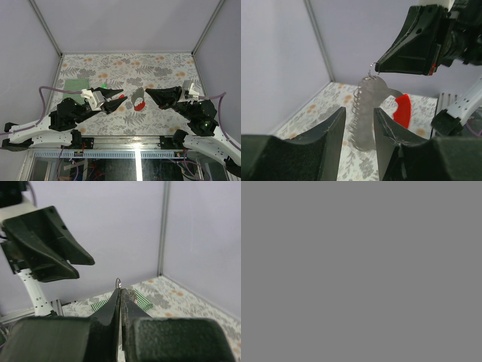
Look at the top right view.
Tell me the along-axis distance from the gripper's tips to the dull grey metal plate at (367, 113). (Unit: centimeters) 3.8cm
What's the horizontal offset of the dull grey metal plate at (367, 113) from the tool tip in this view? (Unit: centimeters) 1.2cm right
